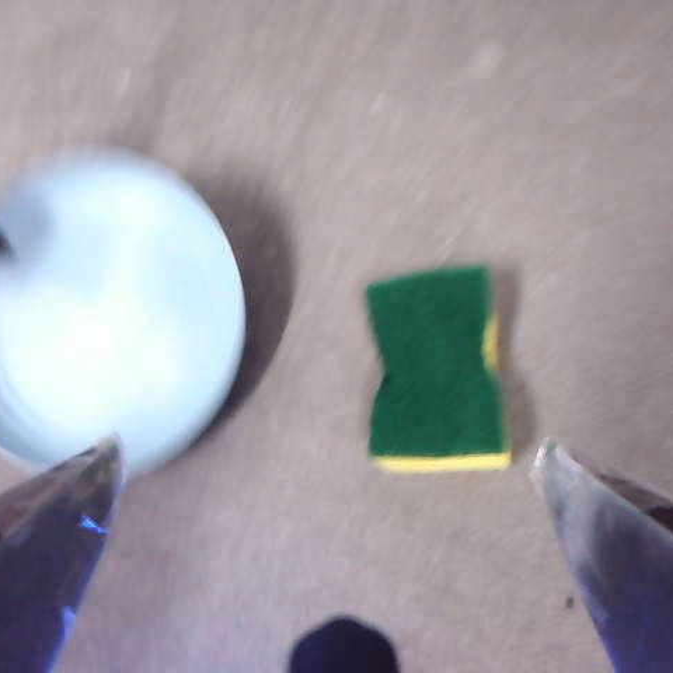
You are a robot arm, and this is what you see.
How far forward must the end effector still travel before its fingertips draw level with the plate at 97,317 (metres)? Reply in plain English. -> 0.293 m forward.
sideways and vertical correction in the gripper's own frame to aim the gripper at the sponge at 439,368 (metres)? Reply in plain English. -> Shift 0.053 m to the right and 0.057 m down.
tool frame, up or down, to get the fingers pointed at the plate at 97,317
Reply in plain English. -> In gripper coordinates, pointing straight at the plate at 97,317 requires the gripper to move down.
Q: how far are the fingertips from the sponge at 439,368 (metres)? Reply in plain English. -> Around 0.189 m, I'd say.
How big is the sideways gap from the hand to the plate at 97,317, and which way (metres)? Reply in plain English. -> Looks like 0.161 m to the left.
